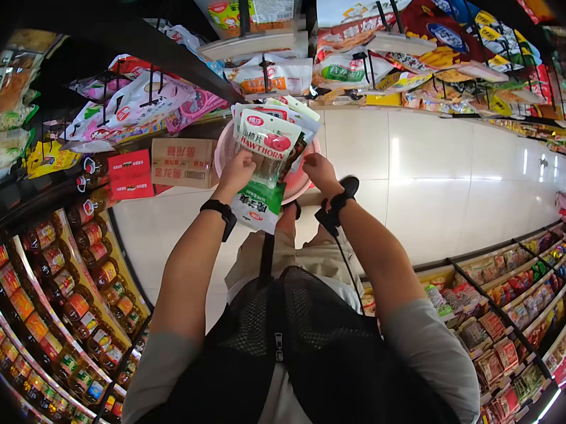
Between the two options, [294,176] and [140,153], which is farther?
[140,153]

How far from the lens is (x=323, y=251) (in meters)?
0.683

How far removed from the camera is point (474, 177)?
1.262 meters

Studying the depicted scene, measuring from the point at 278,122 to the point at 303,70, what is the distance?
0.587 feet

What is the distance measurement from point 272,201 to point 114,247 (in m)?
1.408

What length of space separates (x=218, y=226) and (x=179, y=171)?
0.707 meters

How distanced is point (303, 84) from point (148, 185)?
0.964 m

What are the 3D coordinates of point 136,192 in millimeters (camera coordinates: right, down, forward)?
(-869, -120, 1078)

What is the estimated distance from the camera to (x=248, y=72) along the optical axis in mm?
533

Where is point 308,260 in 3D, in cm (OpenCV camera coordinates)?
(7.5, 14.0, 62.3)

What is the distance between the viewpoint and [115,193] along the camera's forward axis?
1.051 metres

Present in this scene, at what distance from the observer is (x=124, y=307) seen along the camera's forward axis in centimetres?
122.6

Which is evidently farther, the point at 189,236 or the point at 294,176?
the point at 294,176

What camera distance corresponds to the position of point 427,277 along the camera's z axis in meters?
1.432

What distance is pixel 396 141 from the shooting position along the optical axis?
131.4cm

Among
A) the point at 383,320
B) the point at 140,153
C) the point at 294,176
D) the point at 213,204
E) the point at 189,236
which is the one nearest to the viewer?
the point at 383,320

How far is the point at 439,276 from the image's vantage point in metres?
1.429

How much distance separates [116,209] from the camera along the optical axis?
133.8 centimetres

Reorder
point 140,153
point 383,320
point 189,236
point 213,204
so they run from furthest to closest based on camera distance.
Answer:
point 140,153 → point 213,204 → point 189,236 → point 383,320

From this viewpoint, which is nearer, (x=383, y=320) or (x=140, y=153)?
(x=383, y=320)

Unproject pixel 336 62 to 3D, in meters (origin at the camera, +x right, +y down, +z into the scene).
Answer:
(0.155, -0.444, 0.518)

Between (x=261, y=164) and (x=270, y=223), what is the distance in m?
0.181

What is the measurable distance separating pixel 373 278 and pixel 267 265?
302 mm
